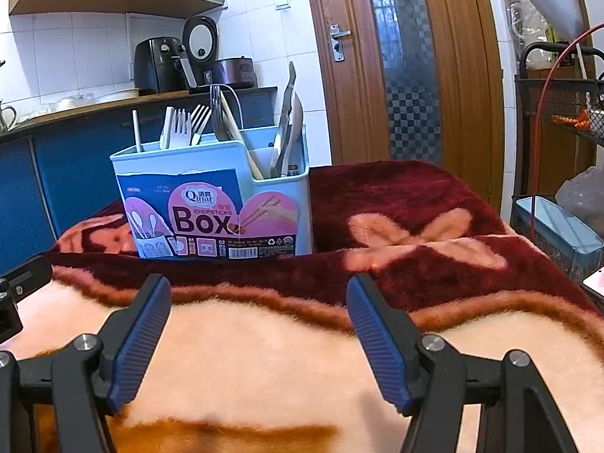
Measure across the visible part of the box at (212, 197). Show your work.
Real size ~ 12.8 cm
Edges: (207, 134), (217, 259)
Size in pixels = sqrt((217 - 207)**2 + (259 - 134)**2) = 125 px
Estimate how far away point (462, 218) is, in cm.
29.7
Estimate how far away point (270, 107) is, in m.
1.62
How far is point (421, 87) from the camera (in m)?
1.26
